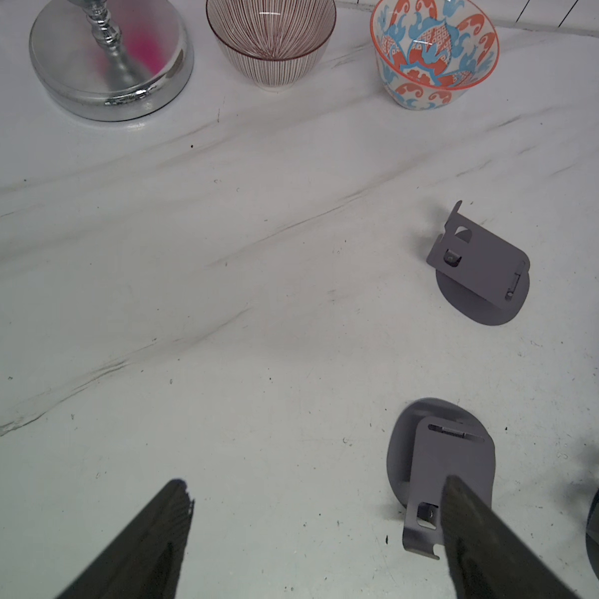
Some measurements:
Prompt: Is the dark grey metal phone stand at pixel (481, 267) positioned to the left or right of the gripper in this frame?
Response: right

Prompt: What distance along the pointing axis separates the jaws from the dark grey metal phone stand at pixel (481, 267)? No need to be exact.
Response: 20 cm

